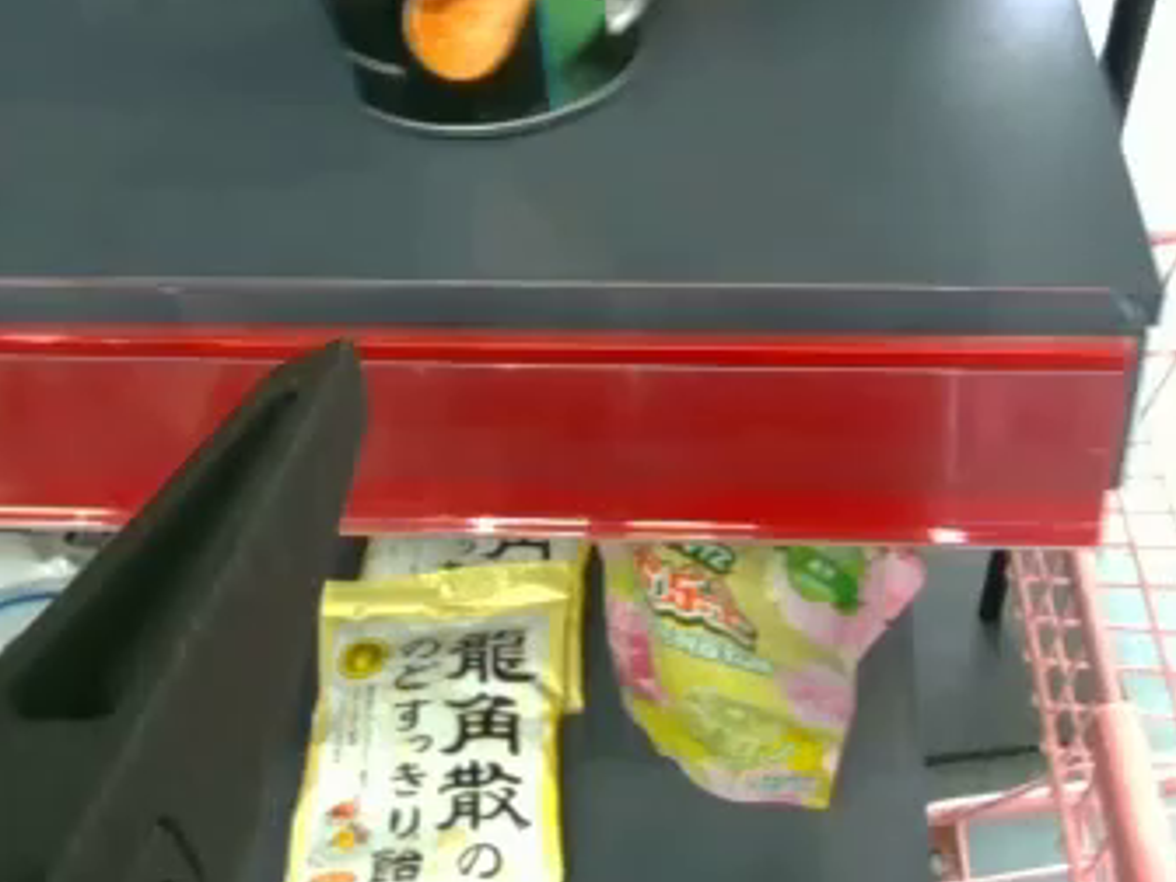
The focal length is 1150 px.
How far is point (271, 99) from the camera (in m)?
0.23
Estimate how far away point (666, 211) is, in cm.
19.5
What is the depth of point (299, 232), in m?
0.20
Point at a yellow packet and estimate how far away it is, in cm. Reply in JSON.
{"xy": [425, 827], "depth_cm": 51.8}
